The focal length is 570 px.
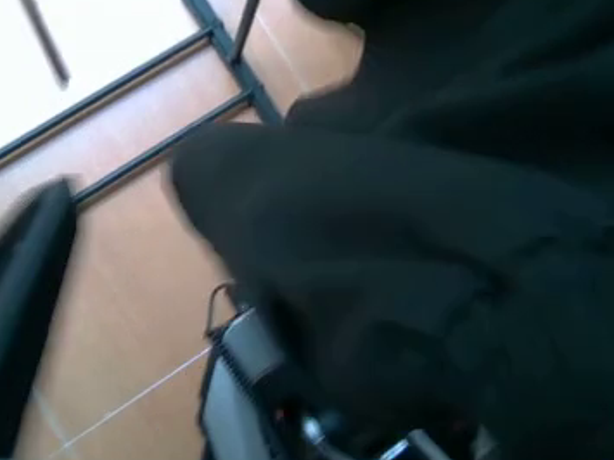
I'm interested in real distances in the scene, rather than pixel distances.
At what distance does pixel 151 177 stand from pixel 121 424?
1.675 feet

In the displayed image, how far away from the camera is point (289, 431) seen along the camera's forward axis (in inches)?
37.78

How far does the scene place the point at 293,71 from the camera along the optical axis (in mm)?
1259

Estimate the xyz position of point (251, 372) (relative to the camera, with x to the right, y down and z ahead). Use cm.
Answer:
(-9.3, 23.1, 91.7)

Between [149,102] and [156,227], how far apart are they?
0.882ft

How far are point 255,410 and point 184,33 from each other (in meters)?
0.80

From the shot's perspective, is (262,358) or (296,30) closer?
(262,358)

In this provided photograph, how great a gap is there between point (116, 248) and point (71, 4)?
0.54 meters

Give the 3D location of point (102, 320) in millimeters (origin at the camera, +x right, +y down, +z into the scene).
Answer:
(-420, 186, 1119)

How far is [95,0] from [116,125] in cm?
28.0

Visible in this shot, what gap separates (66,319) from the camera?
1.10 metres

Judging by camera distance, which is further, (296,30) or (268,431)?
(296,30)

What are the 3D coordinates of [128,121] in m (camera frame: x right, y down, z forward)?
(-0.382, -0.230, 1.162)

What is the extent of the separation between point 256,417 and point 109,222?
0.51 metres

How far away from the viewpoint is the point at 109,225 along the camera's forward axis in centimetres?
113.6

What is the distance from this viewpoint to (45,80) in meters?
1.13

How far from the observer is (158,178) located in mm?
1166

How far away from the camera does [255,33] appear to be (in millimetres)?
1243

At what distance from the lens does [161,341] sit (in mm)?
1144

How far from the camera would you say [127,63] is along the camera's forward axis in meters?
1.17
